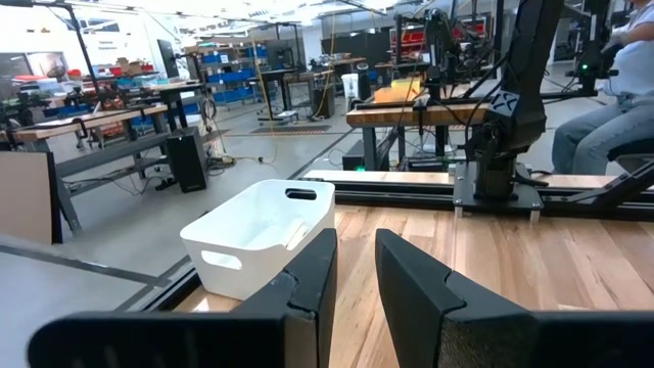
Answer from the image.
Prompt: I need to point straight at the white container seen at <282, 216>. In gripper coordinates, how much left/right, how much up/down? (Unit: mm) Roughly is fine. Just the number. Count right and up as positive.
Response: -87, -174

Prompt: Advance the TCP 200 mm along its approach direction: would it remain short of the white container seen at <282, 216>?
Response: Yes.

